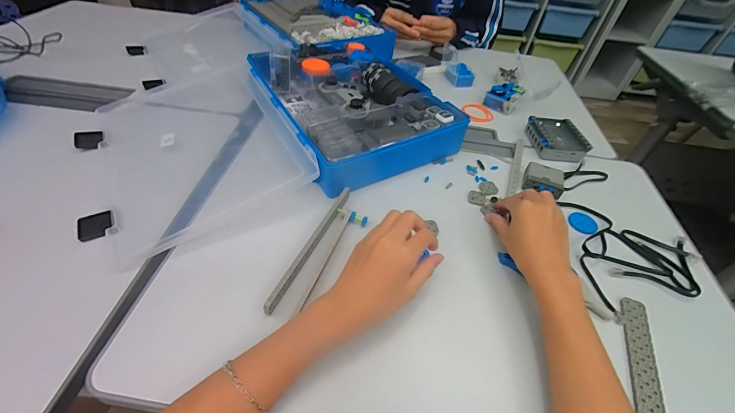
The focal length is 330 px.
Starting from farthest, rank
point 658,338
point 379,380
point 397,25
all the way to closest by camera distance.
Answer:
point 397,25 → point 658,338 → point 379,380

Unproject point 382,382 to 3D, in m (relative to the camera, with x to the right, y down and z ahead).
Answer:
(0.015, 0.185, 0.348)

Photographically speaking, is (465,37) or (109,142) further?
(465,37)

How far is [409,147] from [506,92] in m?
0.340

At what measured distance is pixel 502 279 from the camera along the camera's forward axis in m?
0.414

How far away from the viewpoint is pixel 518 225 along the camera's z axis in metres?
0.393

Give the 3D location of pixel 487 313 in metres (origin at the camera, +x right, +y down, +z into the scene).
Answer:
(0.142, 0.127, 0.393)

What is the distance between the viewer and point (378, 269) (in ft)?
1.029

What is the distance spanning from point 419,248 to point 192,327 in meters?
0.298

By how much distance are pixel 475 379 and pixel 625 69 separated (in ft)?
7.980

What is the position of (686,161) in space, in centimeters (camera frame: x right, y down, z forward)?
(111.9, -16.0, 116.3)

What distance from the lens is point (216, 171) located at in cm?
48.2

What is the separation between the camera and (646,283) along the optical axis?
41.9 cm

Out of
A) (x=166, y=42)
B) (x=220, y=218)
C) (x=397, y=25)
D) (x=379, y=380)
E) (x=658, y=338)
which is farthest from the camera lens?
(x=166, y=42)

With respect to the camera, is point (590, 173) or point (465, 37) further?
point (465, 37)

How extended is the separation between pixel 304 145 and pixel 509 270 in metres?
0.318

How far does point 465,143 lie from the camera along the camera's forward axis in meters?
0.611

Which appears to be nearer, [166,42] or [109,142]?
[109,142]

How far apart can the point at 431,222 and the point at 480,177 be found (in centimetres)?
13.9

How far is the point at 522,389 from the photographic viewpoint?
0.333 m

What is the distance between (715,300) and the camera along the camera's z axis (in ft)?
1.379

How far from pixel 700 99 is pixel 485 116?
579 millimetres

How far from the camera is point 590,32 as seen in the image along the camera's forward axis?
1.881m
